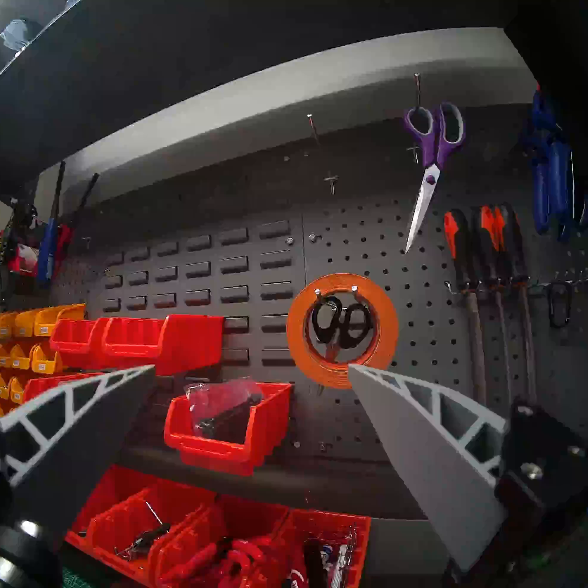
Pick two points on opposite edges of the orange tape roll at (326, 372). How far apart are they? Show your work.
True span ≈ 11.4 cm
Edges: (292, 356), (391, 301)
Apparent span = sqrt((391 - 292)^2 + (356 - 301)^2) = 113 px
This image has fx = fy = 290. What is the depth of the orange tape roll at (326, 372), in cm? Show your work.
Depth = focal length * true span / apparent span = 290 * 11.4 / 113 = 29.3 cm
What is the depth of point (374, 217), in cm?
40.8
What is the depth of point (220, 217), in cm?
51.8
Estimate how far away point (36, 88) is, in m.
0.50
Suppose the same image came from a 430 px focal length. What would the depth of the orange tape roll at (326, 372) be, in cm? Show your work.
Depth = focal length * true span / apparent span = 430 * 11.4 / 113 = 43.4 cm
